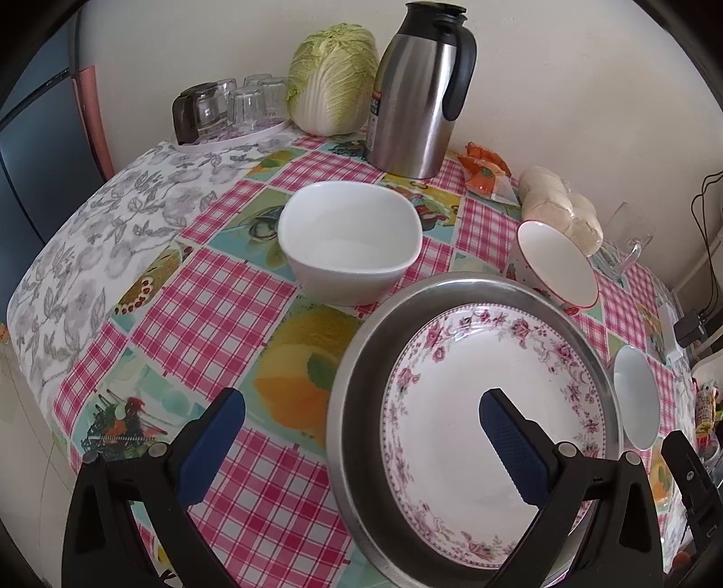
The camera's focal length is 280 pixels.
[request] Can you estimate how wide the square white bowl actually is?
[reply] Approx. 4 inches
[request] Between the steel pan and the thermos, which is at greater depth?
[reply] The thermos
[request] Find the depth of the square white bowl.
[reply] Approx. 11 inches
